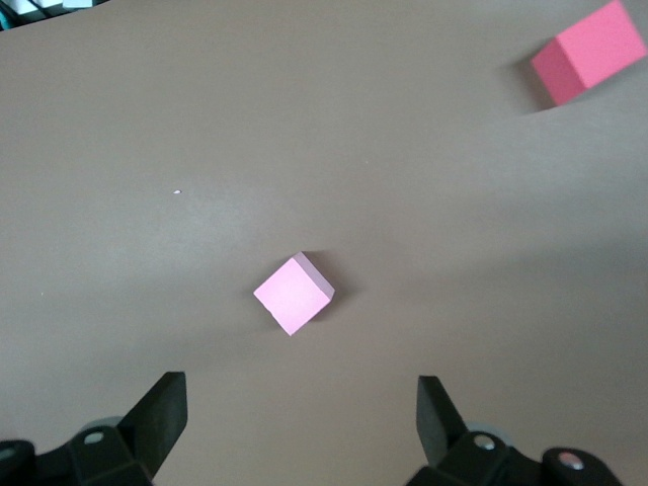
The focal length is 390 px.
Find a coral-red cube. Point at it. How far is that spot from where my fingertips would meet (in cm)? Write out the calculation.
Where the fingertips would meet: at (302, 395), depth ≈ 16.4 cm
Coral-red cube: at (592, 53), depth ≈ 37.0 cm
Ahead = object depth − fingertip depth = 37.0 − 16.4 = 20.6 cm
Right of the fingertips ≈ 26.3 cm
Down from the fingertips ≈ -24.7 cm
Total distance = √(ahead² + right² + down²) = √(20.6² + 26.3² + (-24.7)²) = 41.5 cm
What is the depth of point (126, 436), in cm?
11.4
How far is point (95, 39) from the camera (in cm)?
48.2
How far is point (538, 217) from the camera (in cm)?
44.4
